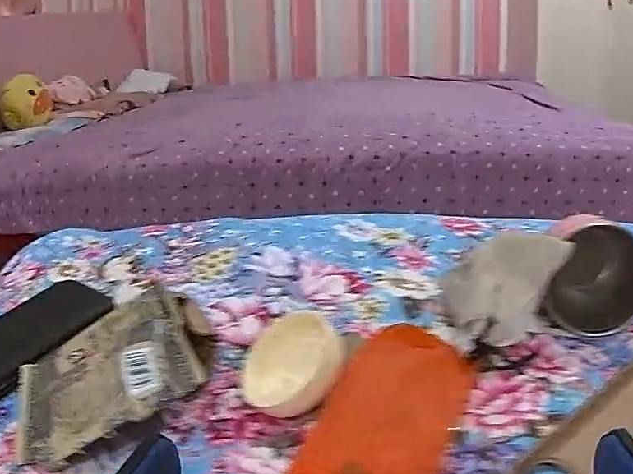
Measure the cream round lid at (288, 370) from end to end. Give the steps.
True span ≈ 6.0 cm
Edges: (262, 412), (323, 316)
Span in pixels = √((323 - 262)² + (412 - 316)²) = 114 px
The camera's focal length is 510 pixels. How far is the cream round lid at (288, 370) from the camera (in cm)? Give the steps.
Depth = focal length × true span / span in pixels = 510 × 6.0 / 114 = 26.8 cm
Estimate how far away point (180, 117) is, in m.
1.387
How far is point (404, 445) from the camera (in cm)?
22.6
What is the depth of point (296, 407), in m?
0.249
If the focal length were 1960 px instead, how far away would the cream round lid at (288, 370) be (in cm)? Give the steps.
Depth = focal length × true span / span in pixels = 1960 × 6.0 / 114 = 103.2 cm
